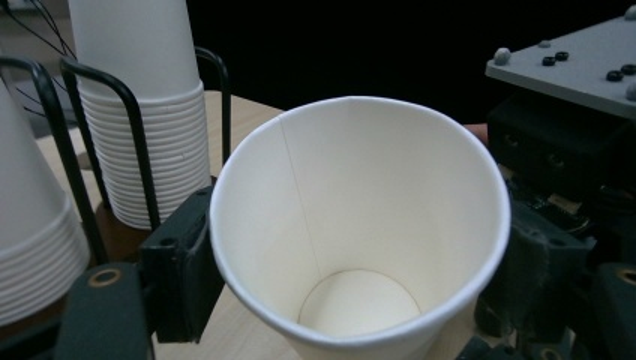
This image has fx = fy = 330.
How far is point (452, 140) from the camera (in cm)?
8.0
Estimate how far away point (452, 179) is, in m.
0.084
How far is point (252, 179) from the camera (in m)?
0.088
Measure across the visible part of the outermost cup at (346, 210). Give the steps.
Physical span ~ 6.2 cm
Edge pixels: (256, 131), (461, 310)
Apparent span = sqrt((461 - 256)**2 + (310 - 131)**2) = 272 px
